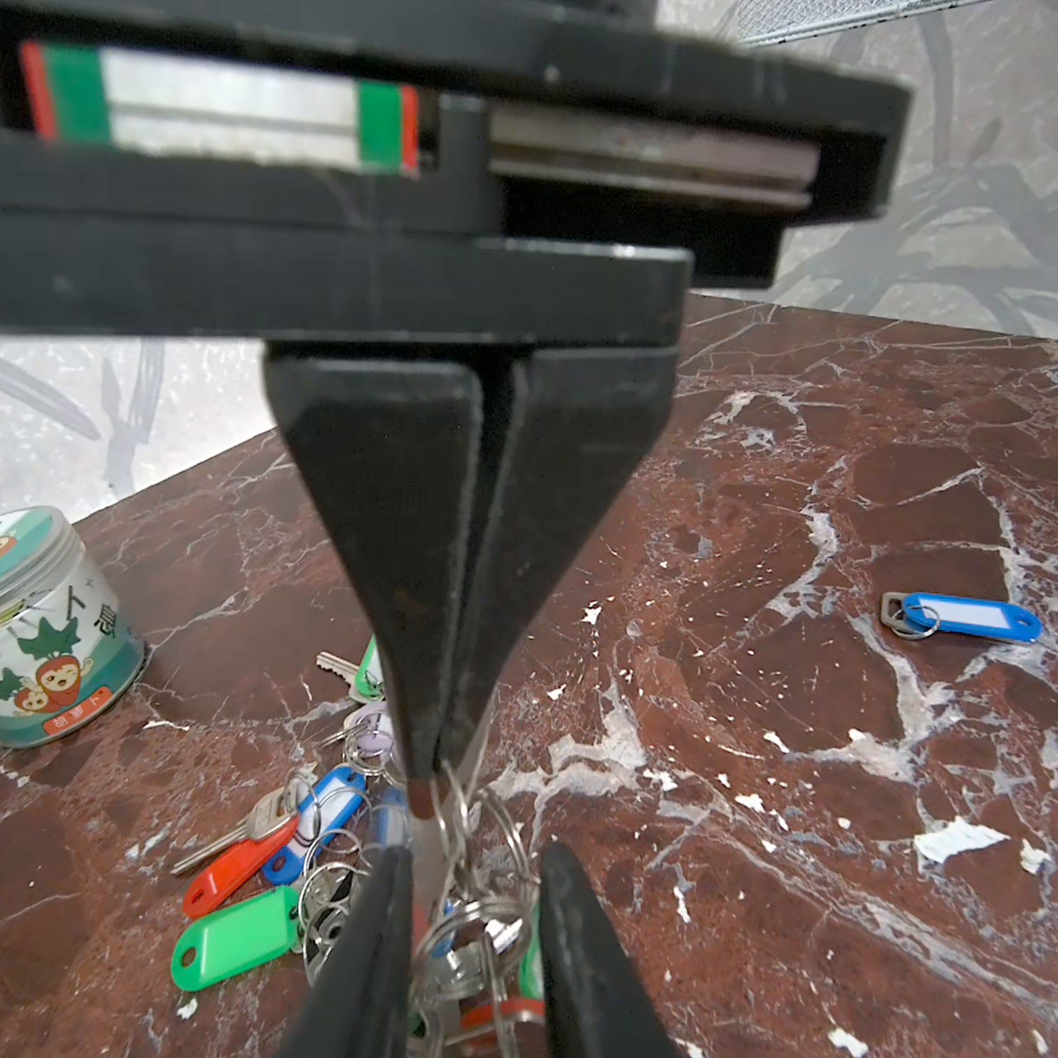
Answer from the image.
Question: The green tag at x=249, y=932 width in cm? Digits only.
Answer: 2.2

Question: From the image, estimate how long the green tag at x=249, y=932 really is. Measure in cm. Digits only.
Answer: 4.6

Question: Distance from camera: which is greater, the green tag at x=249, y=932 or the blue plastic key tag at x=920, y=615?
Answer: blue plastic key tag

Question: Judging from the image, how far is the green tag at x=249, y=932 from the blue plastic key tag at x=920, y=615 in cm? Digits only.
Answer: 29.7

